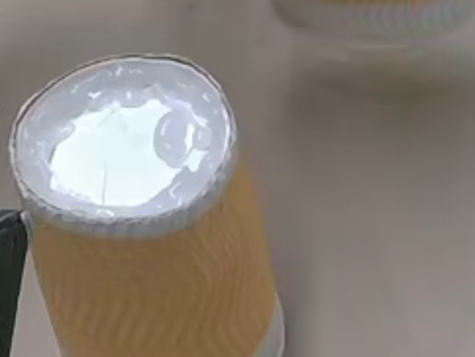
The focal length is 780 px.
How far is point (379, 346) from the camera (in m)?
0.230
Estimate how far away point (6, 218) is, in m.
0.094
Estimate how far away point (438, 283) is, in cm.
24.1
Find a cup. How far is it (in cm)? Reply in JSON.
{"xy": [148, 257], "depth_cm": 17.5}
